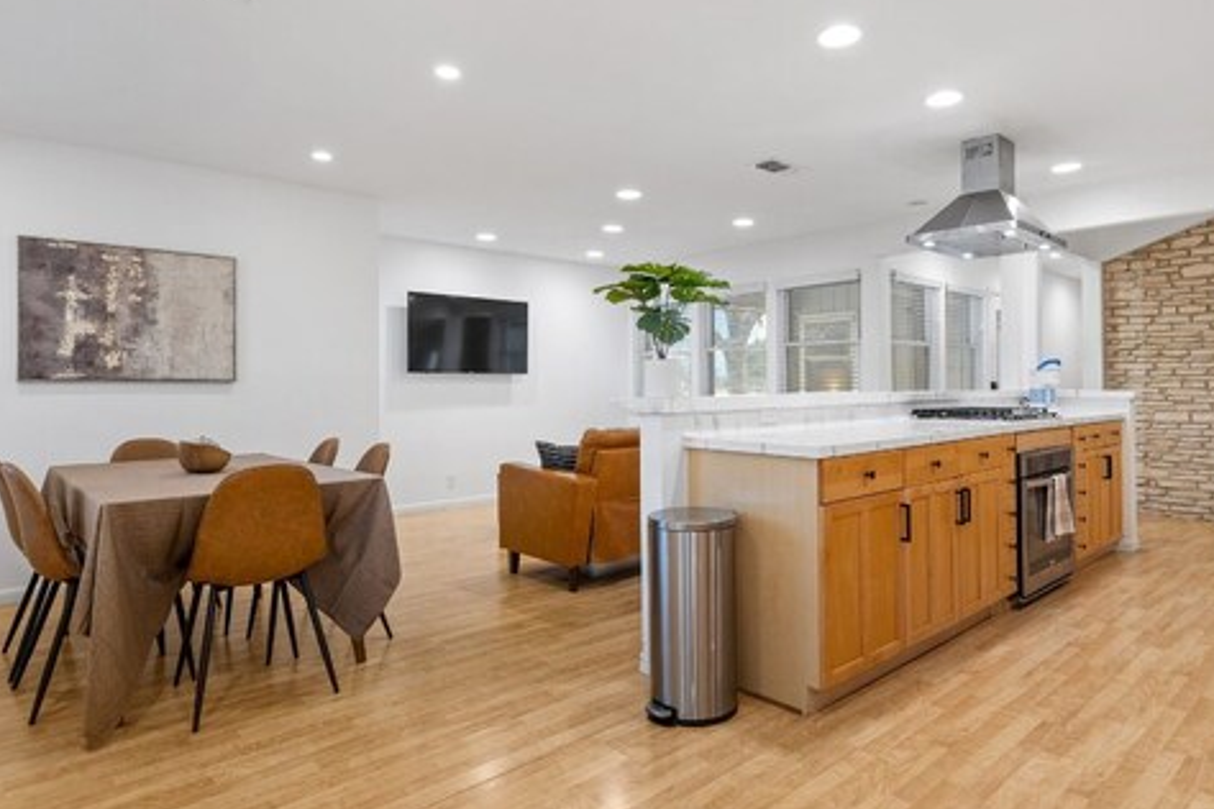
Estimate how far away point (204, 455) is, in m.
3.47
